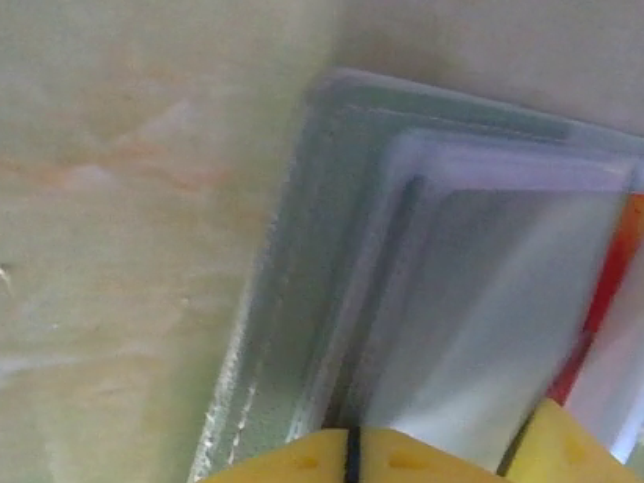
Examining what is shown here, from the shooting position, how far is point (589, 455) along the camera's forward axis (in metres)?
0.121

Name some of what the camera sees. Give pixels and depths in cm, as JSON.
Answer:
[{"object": "dark card", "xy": [472, 311], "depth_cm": 11.0}, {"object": "red card", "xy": [610, 287], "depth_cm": 14.3}, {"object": "slate grey card holder", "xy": [292, 264], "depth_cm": 8.5}]

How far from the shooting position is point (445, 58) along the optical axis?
0.086 meters

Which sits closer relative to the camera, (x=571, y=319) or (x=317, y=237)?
(x=317, y=237)

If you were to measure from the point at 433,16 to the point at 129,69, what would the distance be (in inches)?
1.63

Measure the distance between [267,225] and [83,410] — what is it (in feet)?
0.104

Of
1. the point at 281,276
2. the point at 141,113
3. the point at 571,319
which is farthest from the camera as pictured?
the point at 571,319

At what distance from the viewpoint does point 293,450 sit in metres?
0.082

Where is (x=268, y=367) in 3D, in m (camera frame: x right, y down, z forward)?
(-0.008, 0.018, 0.090)

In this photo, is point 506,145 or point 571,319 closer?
point 506,145

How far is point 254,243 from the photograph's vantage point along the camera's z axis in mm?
80

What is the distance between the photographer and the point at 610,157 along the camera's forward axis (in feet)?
0.393

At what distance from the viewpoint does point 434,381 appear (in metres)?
0.110

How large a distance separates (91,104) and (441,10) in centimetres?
4.7

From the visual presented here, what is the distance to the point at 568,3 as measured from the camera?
3.80 inches

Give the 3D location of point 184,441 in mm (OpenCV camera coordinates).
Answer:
(-19, 28, 88)

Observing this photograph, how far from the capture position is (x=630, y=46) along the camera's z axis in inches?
4.41
